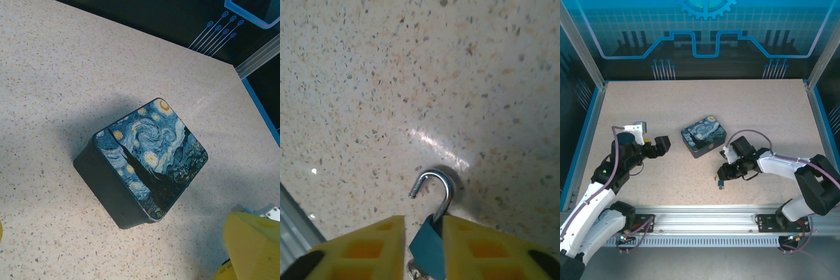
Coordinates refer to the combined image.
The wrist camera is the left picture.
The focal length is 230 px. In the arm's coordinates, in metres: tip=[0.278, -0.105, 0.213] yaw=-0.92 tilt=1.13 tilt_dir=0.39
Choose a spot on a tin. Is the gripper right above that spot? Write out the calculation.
Tin: at (146, 160)
Spot straight below the gripper: (22, 263)
Error right in the picture ~ 0.119 m
Error up in the picture ~ 0.120 m
Picture right, in the arm's axes = (cos(yaw), sin(yaw)) = (cos(-0.92), sin(-0.92)) = (0.606, -0.796)
Picture up, in the arm's axes = (-sin(yaw), cos(yaw)) = (0.796, 0.606)
Move = error right * picture right + error up * picture up = 0.119 * (0.606, -0.796) + 0.120 * (0.796, 0.606) = (0.168, -0.022) m
New position = tip + move = (0.278, -0.105) + (0.168, -0.022) = (0.446, -0.127) m
Length of the move = sqrt(0.168**2 + (-0.022)**2) = 0.169 m
Lined up (within 0.02 m)? 0.169 >= 0.02, so no
